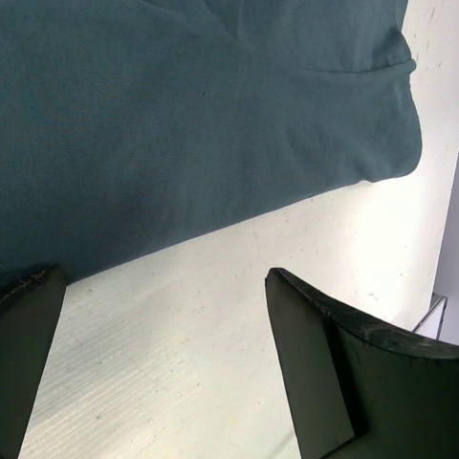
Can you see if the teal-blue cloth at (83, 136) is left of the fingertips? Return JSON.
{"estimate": true}

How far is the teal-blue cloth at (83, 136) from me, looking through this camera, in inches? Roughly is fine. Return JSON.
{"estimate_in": 6}

